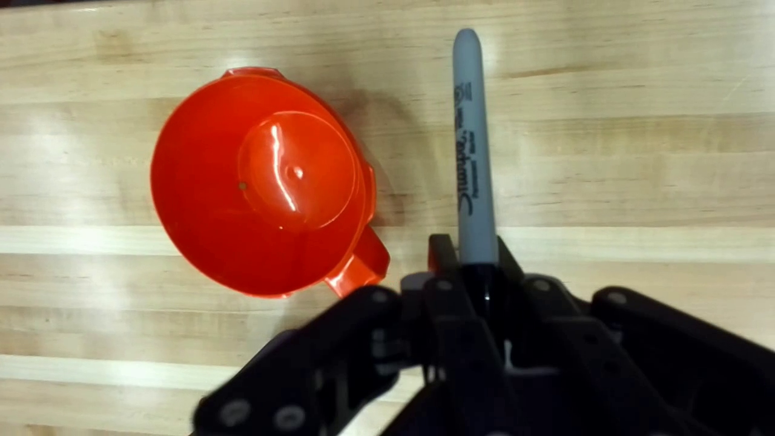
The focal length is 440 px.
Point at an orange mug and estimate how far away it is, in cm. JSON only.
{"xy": [264, 191], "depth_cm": 35.3}
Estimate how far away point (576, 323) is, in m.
0.102
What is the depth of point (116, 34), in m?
0.341
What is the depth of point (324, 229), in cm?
34.7
